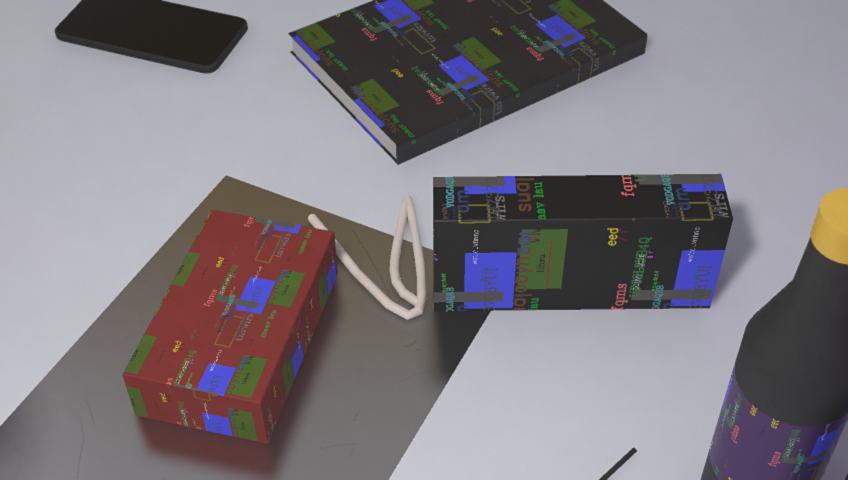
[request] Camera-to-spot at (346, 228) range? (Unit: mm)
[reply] About 823 millimeters
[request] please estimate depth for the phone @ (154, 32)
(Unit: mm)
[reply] About 968 millimeters
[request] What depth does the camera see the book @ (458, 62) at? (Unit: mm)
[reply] About 920 millimeters
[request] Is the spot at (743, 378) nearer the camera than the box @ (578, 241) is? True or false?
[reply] True
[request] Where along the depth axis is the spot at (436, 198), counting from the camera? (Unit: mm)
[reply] About 722 millimeters
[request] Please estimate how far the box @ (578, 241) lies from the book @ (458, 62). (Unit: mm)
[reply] About 250 millimeters
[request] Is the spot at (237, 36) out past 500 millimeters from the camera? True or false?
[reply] True
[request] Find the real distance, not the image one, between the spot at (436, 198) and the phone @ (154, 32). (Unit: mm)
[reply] About 365 millimeters
